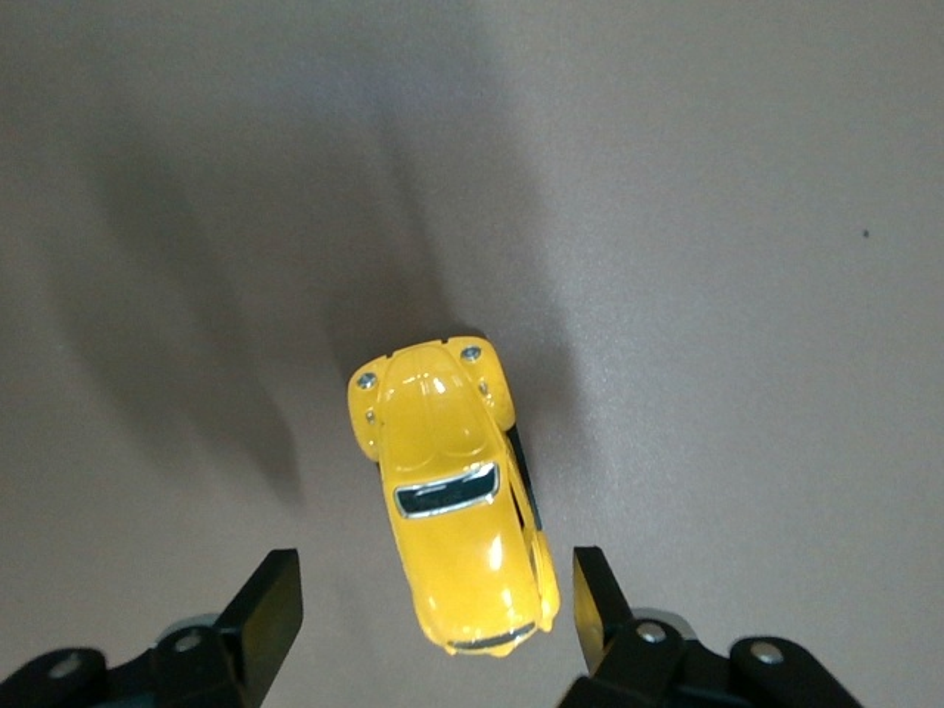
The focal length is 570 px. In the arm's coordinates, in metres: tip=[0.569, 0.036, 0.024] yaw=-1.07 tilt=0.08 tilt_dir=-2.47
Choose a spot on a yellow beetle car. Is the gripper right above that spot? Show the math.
Yellow beetle car: at (431, 406)
Where the gripper would land: (437, 564)
Offset right in the image ≈ 0.001 m
Offset up in the image ≈ 0.051 m
Image right, in the arm's axes = (cos(yaw), sin(yaw)) = (cos(-1.07), sin(-1.07)) = (0.480, -0.877)
Image up, in the arm's axes = (-sin(yaw), cos(yaw)) = (0.877, 0.480)
Move = offset right × image right + offset up × image up = 0.001 × (0.480, -0.877) + 0.051 × (0.877, 0.480) = (0.045, 0.024) m
Goal = tip + move = (0.569, 0.036) + (0.045, 0.024) = (0.614, 0.060) m
Length of the move = √(0.045² + 0.024²) = 0.051 m
Lined up (within 0.02 m)? 0.051 ≥ 0.02, so no
